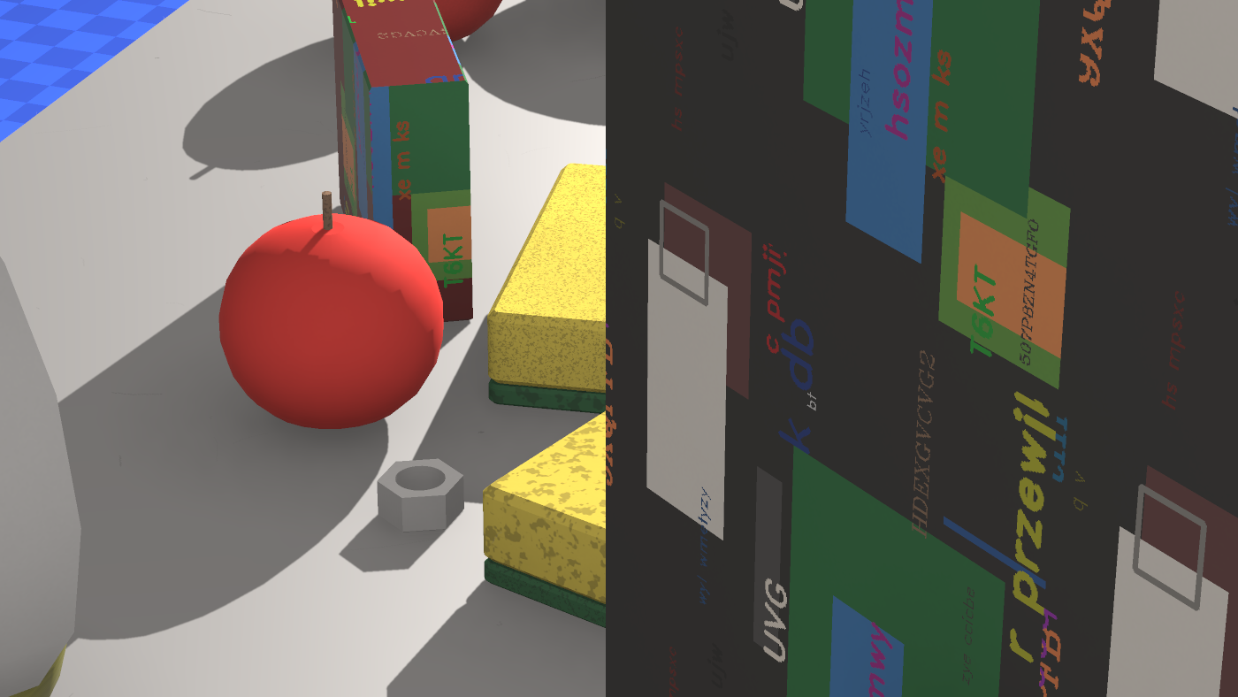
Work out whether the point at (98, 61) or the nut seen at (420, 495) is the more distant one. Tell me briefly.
The farther one is the point at (98, 61).
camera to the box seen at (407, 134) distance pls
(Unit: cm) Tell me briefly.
It's 97.6 cm away.
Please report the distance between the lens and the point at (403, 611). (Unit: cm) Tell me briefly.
About 86.5 cm from the camera.
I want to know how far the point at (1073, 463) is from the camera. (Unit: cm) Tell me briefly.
57.0 cm.
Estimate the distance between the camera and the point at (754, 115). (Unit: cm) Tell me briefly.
Depth: 62.0 cm.
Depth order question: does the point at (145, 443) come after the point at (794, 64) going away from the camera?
Yes.
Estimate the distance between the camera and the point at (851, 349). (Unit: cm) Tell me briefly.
Approximately 61.4 cm.
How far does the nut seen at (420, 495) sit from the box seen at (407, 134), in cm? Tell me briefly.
Around 12.6 cm, point to point.
